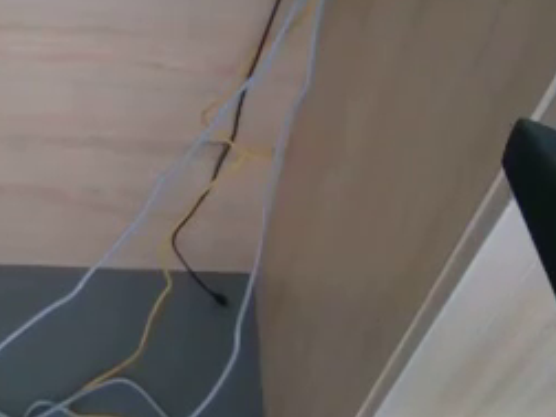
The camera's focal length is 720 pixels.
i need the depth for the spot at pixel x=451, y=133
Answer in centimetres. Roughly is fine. 55 centimetres.
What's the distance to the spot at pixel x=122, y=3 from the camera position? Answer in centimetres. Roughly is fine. 88 centimetres.
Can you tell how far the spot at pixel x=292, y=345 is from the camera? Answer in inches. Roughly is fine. 40 inches.
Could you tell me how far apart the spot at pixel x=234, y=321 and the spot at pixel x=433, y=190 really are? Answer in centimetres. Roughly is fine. 73 centimetres.
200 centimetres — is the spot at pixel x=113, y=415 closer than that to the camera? Yes.
